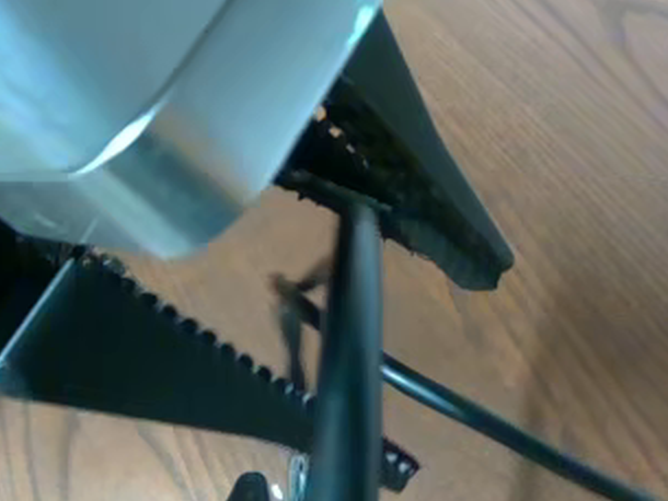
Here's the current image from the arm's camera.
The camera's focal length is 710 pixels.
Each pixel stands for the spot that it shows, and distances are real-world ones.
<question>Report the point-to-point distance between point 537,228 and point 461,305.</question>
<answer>approx. 7.2 centimetres</answer>
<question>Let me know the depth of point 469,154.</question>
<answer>approx. 49.3 centimetres</answer>
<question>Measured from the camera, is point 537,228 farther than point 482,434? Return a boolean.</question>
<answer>true</answer>
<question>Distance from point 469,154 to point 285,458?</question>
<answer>approx. 23.9 centimetres</answer>
